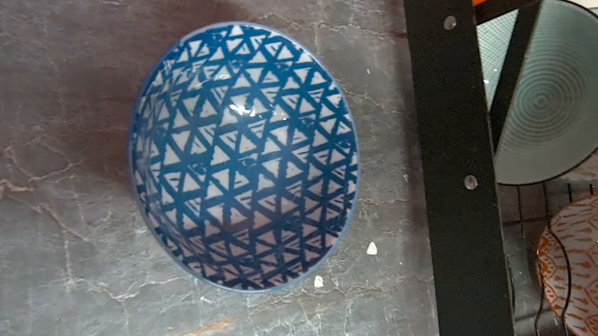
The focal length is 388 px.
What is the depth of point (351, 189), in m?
0.201
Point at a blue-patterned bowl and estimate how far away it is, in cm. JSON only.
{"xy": [244, 157], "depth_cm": 22.7}
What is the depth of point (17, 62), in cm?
19.3
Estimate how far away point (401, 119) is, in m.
0.298
